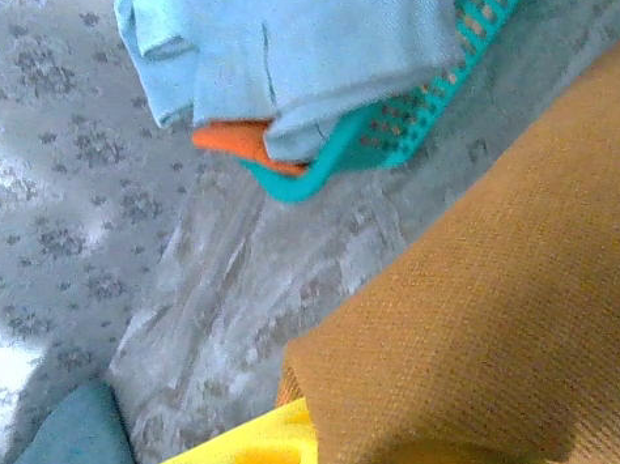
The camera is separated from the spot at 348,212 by 0.395 m.
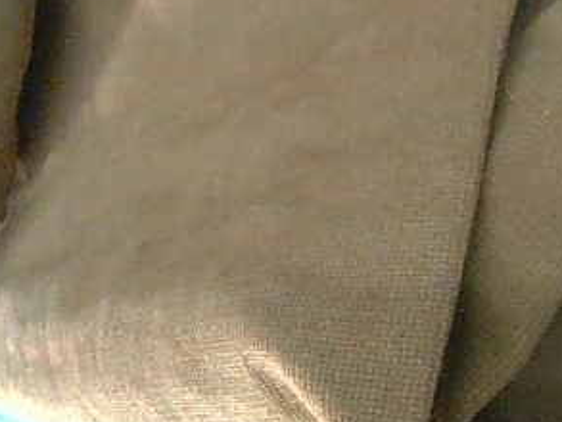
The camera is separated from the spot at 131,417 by 0.121 m.
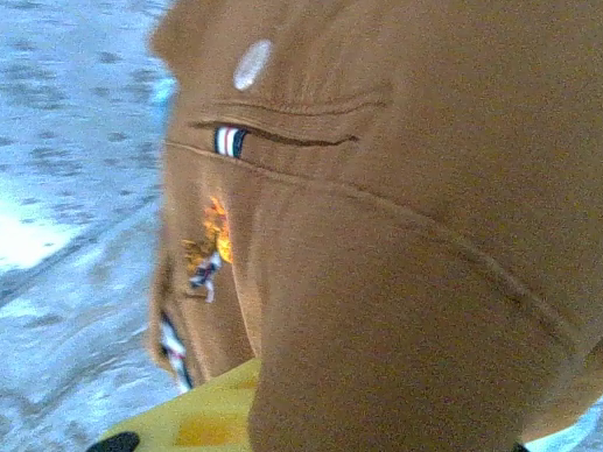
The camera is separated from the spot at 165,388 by 0.409 m.
